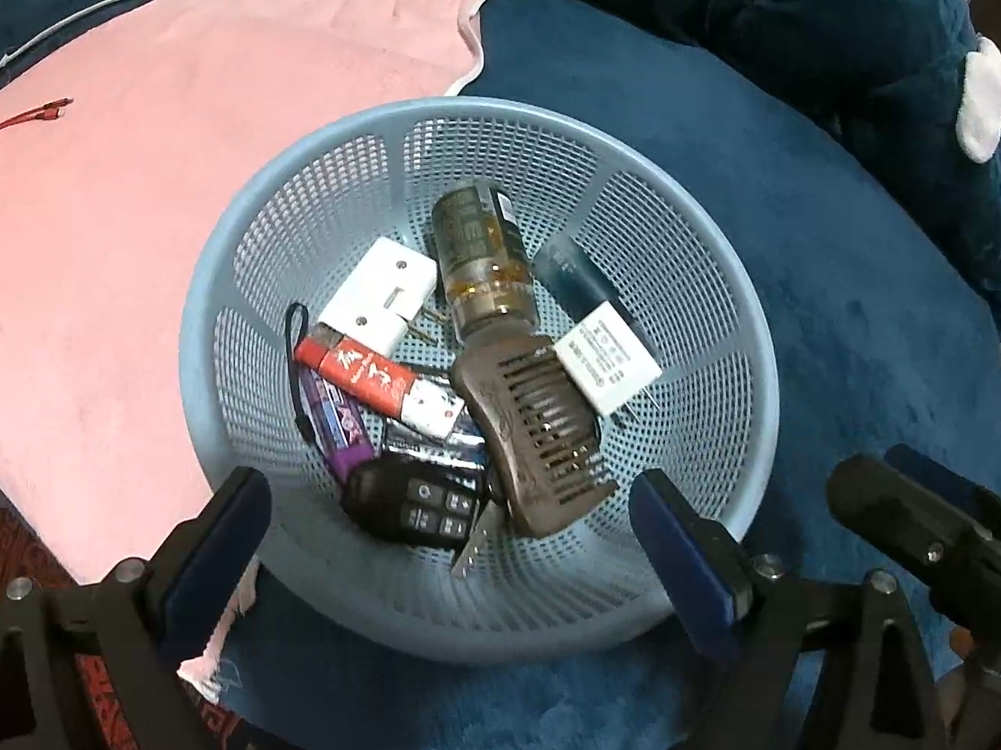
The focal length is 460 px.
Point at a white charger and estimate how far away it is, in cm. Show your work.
Location: (606, 364)
Edge pixels: (576, 324), (634, 394)
Size in pixels = sqrt((634 - 576)^2 + (394 - 324)^2) = 91 px
Actual size: about 4.4 cm
Depth = focal length * actual size / size in pixels = 460 * 4.4 / 91 = 22.2 cm
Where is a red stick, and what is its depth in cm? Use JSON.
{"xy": [374, 382], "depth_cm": 20.1}
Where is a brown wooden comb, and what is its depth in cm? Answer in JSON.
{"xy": [534, 438], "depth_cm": 20.0}
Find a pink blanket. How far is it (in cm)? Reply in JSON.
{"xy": [120, 184], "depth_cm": 24.1}
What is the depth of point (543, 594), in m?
0.161
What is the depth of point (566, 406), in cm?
21.5
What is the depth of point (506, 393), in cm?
20.6
